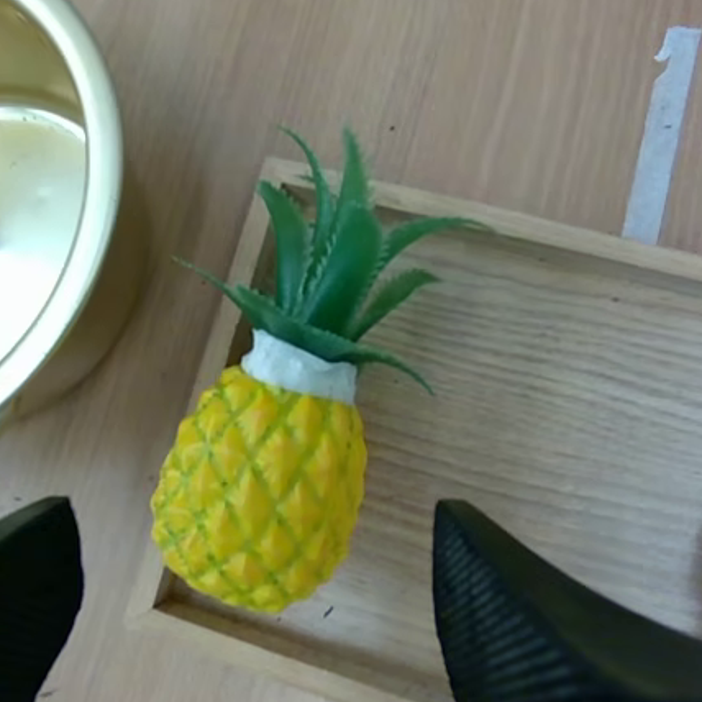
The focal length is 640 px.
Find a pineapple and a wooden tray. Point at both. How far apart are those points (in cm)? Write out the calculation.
Pineapple: pixel (259, 496), depth ≈ 15.7 cm
Wooden tray: pixel (597, 366), depth ≈ 20.7 cm
Difference across the image ≈ 11.0 cm
Depth difference = 20.7 - 15.7 = 5.0 cm
Distance = √(difference across the image² + depth difference²) = √(11.0² + 5.0²) = 12.1 cm
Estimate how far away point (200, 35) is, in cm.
25.3
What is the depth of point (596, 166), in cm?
22.6
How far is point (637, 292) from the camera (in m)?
0.21
